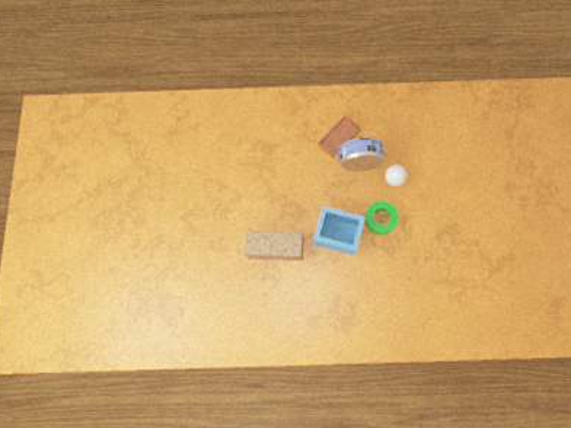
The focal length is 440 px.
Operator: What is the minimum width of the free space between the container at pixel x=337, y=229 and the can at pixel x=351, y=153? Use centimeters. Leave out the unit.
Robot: 9
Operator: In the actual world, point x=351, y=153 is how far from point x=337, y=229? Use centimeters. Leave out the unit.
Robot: 14
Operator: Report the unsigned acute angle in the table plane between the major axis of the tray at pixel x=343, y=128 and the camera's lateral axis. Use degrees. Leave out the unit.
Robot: 47
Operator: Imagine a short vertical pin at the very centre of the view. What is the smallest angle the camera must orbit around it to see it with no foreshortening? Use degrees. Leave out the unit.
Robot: 74
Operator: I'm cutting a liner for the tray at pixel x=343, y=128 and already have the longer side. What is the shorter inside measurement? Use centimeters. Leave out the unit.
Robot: 4
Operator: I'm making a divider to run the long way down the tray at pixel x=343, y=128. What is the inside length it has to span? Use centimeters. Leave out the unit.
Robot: 8
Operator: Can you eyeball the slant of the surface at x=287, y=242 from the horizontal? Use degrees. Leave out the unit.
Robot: 0
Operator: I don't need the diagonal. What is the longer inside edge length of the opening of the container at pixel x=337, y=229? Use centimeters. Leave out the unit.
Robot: 6
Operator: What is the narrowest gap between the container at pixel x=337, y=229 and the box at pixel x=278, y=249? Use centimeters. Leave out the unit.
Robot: 2
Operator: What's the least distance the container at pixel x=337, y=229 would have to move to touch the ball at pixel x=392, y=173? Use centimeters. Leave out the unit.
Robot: 9
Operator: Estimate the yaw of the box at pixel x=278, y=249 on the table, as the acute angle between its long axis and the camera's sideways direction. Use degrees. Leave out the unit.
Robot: 3
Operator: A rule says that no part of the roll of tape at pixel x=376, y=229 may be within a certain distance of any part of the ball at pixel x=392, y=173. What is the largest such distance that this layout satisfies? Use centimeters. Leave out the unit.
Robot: 3
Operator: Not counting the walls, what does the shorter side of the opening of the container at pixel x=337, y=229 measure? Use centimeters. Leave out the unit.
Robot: 5
